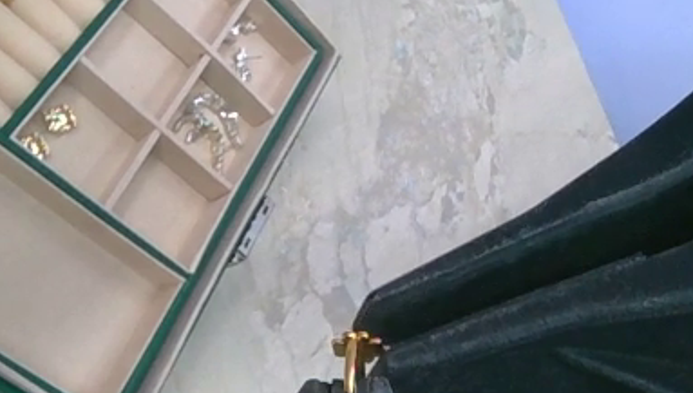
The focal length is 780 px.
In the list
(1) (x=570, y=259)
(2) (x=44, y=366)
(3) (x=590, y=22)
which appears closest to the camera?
(1) (x=570, y=259)

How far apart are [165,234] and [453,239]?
0.24m

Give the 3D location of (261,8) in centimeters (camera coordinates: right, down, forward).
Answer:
(-4.0, -8.9, 38.6)

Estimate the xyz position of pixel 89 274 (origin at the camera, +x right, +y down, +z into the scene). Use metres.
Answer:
(-0.098, 0.030, 0.302)

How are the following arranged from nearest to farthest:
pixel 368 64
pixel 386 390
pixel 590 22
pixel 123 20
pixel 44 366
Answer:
pixel 386 390 < pixel 44 366 < pixel 123 20 < pixel 368 64 < pixel 590 22

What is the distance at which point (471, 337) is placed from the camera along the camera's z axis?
140 millimetres

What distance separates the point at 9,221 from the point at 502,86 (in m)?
0.42

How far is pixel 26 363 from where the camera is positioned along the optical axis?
27.6 centimetres

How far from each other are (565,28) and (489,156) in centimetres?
20.8

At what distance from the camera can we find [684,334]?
143mm

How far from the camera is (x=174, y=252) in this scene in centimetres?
32.2

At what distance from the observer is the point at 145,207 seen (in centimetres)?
32.6

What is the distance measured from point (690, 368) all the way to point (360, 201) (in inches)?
13.14

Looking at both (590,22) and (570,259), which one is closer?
(570,259)

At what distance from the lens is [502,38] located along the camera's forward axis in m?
0.63

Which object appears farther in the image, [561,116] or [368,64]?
[561,116]

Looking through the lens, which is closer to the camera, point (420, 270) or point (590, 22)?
point (420, 270)

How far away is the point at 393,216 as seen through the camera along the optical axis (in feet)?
1.60

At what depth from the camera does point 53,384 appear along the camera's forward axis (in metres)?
0.27

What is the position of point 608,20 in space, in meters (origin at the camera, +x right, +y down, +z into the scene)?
(0.240, -0.159, 0.711)

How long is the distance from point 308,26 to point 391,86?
14.0 cm

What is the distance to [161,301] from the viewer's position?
0.30 meters
